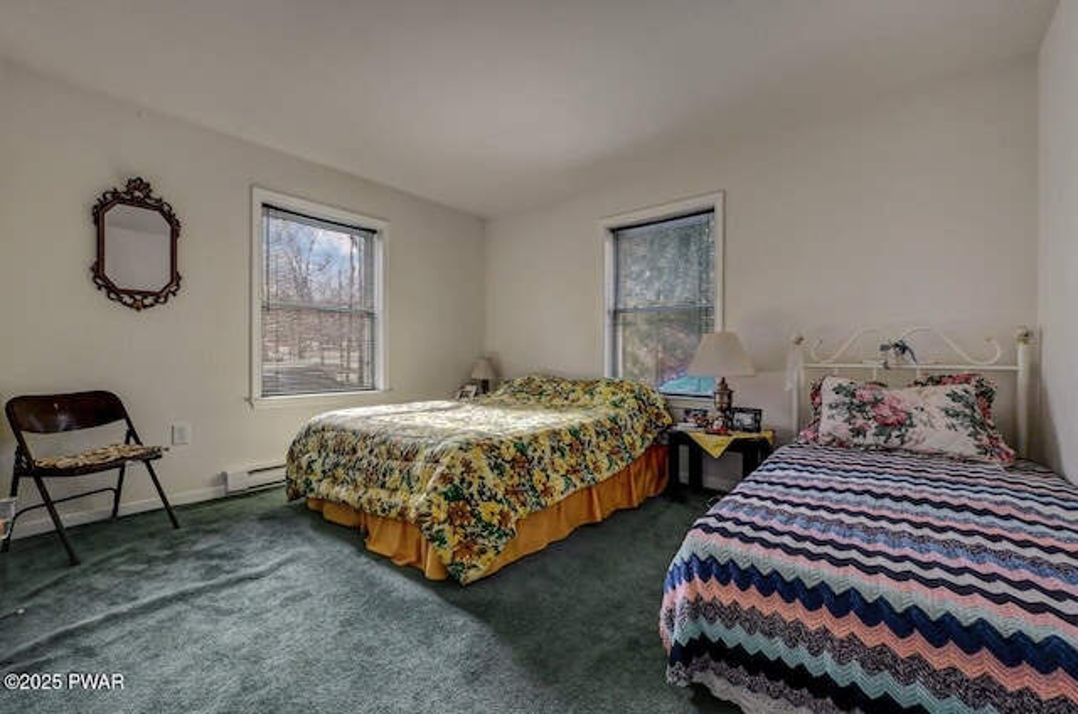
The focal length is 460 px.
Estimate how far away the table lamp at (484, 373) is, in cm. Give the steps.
Endpoints: (484, 356), (484, 394)
Real size ≈ 38.2 cm
Size in pixels = 394 - 356 = 38 px
Distance = focal length * real size / size in pixels = 460 * 38.2 / 38 = 462.4 cm
